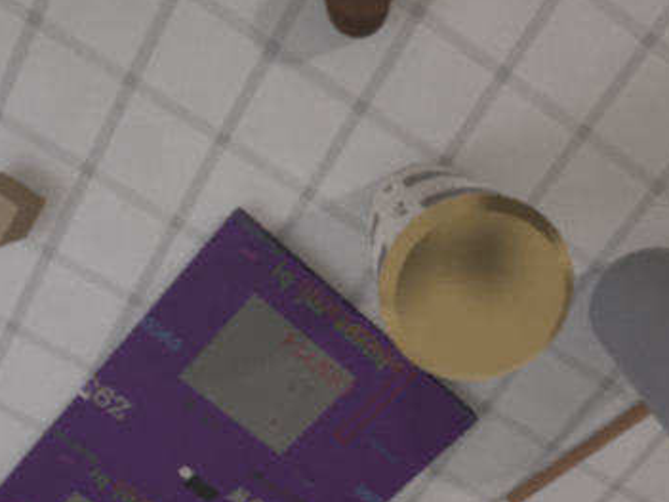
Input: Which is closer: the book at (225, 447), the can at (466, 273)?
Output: The can
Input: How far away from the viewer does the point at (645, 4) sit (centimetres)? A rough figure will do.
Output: 25 centimetres
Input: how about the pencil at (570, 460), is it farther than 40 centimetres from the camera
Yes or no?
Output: No
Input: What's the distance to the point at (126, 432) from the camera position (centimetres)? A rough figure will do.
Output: 29 centimetres
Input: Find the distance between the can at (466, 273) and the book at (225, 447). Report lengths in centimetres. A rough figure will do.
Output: 21 centimetres
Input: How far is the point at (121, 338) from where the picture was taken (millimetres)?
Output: 292 millimetres
